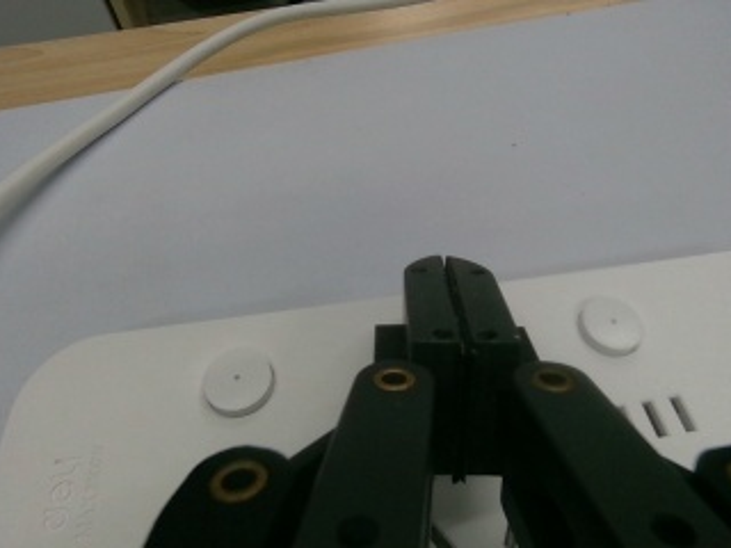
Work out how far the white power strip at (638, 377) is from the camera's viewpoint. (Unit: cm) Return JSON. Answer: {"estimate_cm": 10.4}
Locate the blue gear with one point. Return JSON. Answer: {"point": null}
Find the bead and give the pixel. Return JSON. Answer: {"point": null}
